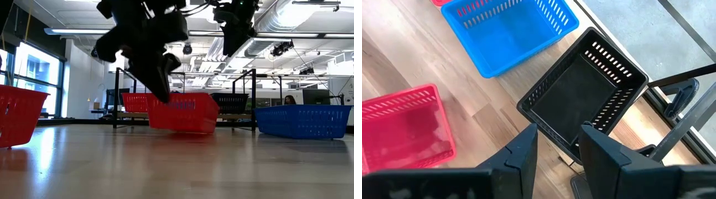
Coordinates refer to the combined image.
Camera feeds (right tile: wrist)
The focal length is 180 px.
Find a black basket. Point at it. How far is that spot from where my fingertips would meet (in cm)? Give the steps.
Where the fingertips would meet: at (559, 130), depth ≈ 10.9 cm
Black basket: at (583, 94), depth ≈ 30.2 cm
Forward = object depth - fingertip depth = 30.2 - 10.9 = 19.3 cm
Right of the fingertips ≈ 5.9 cm
Down from the fingertips ≈ -2.8 cm
Distance = √(forward² + right² + down²) = √(19.3² + 5.9² + (-2.8)²) = 20.4 cm
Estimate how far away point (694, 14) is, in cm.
151.7
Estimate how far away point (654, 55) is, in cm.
139.0
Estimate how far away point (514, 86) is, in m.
0.327
